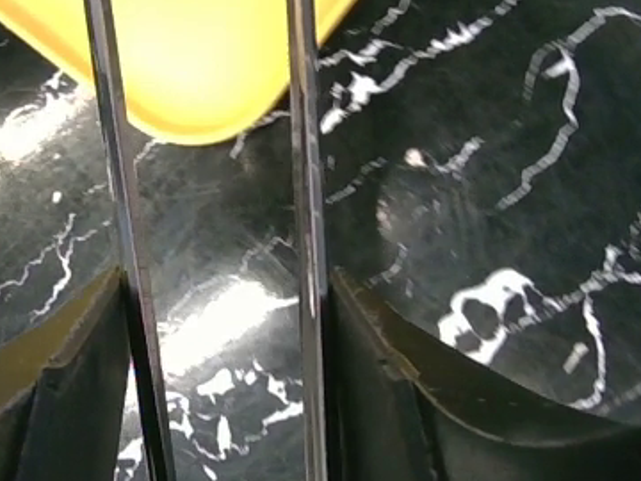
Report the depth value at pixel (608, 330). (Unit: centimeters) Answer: 26.2 centimeters.
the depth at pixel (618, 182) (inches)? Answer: It's about 10.0 inches away.
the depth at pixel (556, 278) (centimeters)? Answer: The camera is 25.9 centimeters from pixel (556, 278).
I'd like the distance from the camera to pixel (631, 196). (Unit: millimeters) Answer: 254 millimeters or so.
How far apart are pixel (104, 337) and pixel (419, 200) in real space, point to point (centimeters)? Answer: roughly 16.1 centimeters
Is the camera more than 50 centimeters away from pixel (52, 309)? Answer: No.
